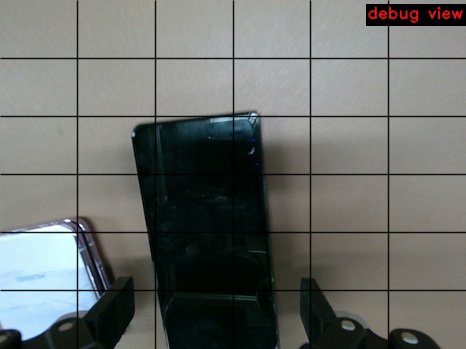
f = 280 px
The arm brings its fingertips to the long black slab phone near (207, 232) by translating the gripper 5mm to the left, 33mm up and 7mm back.
